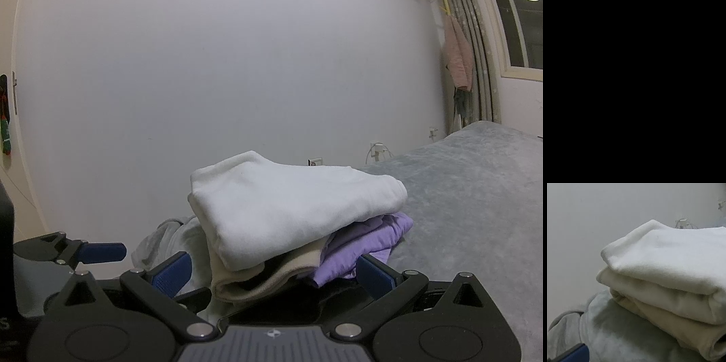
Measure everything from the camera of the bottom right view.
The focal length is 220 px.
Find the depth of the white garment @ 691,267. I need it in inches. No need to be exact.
The camera is 8 in from the white garment @ 691,267.
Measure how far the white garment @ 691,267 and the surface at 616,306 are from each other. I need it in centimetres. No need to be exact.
17 cm or so.
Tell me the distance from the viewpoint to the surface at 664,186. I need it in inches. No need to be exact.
60 in.
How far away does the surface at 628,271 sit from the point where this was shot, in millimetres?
About 258 mm.
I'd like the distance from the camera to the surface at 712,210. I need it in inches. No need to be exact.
I'd say 84 in.
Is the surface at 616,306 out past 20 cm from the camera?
Yes
